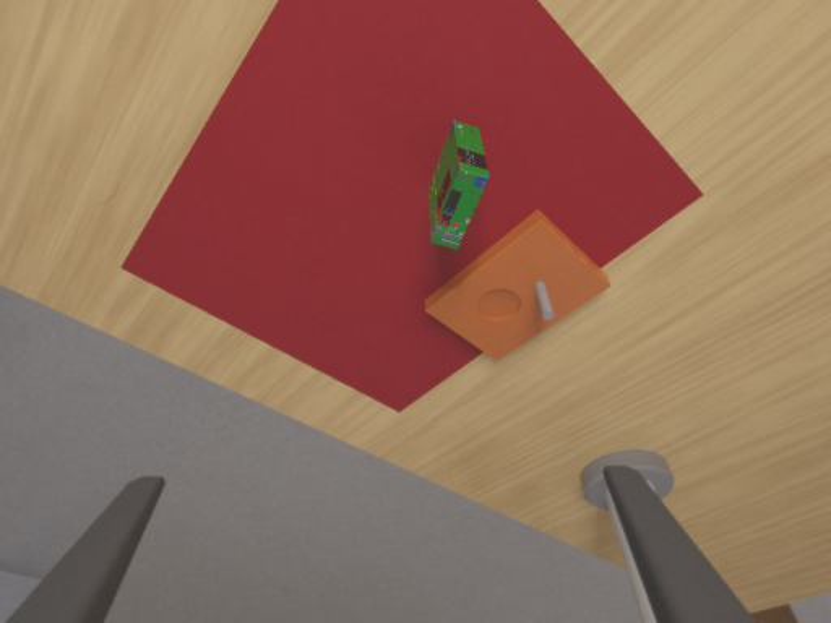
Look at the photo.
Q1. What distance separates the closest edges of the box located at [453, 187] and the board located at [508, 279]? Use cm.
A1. approximately 4.7 centimetres

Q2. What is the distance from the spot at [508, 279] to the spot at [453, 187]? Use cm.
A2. approximately 11.3 centimetres

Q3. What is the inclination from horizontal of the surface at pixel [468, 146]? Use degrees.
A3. approximately 90 deg

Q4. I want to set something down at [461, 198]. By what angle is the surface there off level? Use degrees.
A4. approximately 0 deg

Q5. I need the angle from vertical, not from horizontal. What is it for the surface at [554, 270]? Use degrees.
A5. approximately 90 deg

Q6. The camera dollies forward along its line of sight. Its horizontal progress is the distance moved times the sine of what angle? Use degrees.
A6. approximately 42 deg

